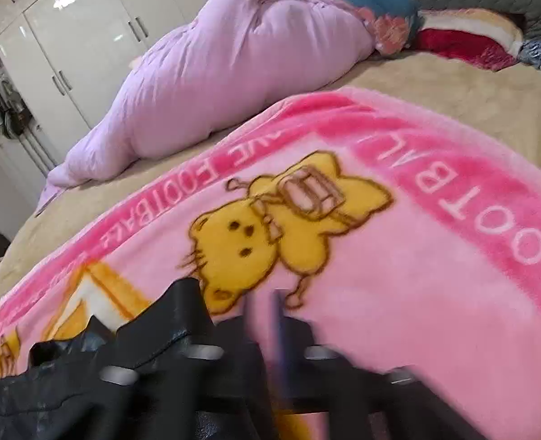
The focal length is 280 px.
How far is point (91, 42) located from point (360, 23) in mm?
2235

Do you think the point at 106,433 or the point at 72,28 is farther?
the point at 72,28

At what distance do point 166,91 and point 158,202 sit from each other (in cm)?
26.5

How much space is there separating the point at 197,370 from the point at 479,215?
0.761ft

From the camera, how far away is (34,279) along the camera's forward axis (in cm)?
45.6

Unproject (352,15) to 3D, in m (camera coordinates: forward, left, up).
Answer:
(0.562, -0.221, 0.541)

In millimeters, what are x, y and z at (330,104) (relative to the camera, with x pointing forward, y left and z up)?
(444, -104, 200)

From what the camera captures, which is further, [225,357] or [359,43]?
[359,43]

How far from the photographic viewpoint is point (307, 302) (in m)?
0.204

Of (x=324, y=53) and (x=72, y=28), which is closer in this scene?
(x=324, y=53)

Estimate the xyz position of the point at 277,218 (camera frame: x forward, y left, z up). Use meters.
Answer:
(0.284, -0.008, 0.001)

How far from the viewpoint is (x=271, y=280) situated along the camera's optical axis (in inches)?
9.21

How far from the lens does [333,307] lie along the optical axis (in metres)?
0.191

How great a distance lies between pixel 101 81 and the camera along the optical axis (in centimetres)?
181.9

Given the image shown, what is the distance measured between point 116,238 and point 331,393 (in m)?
0.425

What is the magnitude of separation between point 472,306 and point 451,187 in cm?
12.1

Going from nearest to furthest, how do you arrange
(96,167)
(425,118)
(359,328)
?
(359,328) < (425,118) < (96,167)

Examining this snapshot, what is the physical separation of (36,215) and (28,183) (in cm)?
207.0

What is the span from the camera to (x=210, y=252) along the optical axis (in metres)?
0.290

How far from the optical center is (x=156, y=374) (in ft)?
0.225

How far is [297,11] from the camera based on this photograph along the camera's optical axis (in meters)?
0.517

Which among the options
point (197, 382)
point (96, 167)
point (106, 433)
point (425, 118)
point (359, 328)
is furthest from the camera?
point (96, 167)

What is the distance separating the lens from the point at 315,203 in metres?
0.277
